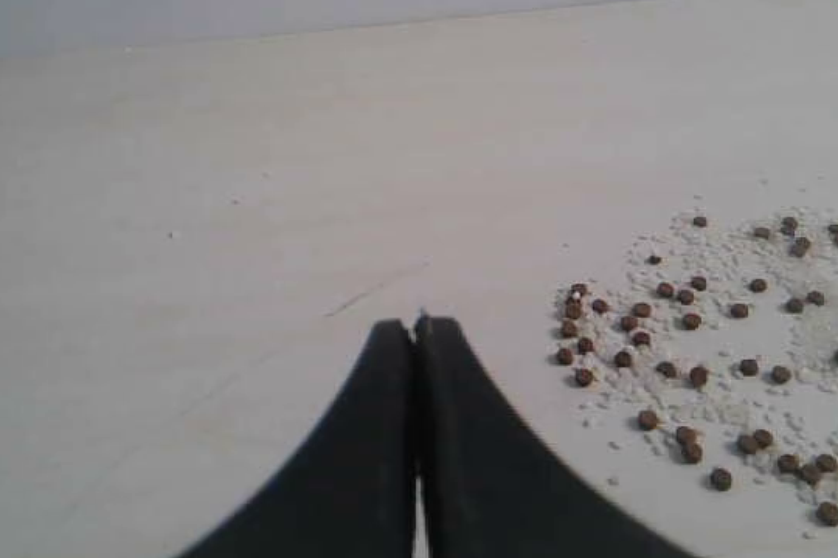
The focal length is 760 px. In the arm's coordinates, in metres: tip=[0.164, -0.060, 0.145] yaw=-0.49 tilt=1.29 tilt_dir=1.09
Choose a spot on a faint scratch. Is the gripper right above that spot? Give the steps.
Faint scratch: at (379, 285)
Spot straight below the gripper: below the picture
Offset right in the picture ≈ -0.021 m
Offset up in the picture ≈ 0.205 m
Picture right, in the arm's axes = (cos(yaw), sin(yaw)) = (cos(-0.49), sin(-0.49)) = (0.882, -0.471)
Picture up, in the arm's axes = (-sin(yaw), cos(yaw)) = (0.471, 0.882)
Move = offset right · picture right + offset up · picture up = -0.021 · (0.882, -0.471) + 0.205 · (0.471, 0.882) = (0.078, 0.191) m
New position = tip + move = (0.164, -0.060) + (0.078, 0.191) = (0.242, 0.131) m
Distance to move = √(0.078² + 0.191²) = 0.206 m
Lined up (within 0.02 m)? 0.206 ≥ 0.02, so no
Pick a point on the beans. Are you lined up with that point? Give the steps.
Beans: at (750, 368)
Spot straight below the gripper: below the picture
Offset right in the picture ≈ 0.142 m
Offset up in the picture ≈ 0.138 m
Picture right, in the arm's axes = (cos(yaw), sin(yaw)) = (cos(-0.49), sin(-0.49)) = (0.882, -0.471)
Picture up, in the arm's axes = (-sin(yaw), cos(yaw)) = (0.471, 0.882)
Move = offset right · picture right + offset up · picture up = 0.142 · (0.882, -0.471) + 0.138 · (0.471, 0.882) = (0.190, 0.055) m
New position = tip + move = (0.164, -0.060) + (0.190, 0.055) = (0.354, -0.005) m
Distance to move = √(0.190² + 0.055²) = 0.198 m
Lined up (within 0.02 m)? 0.198 ≥ 0.02, so no
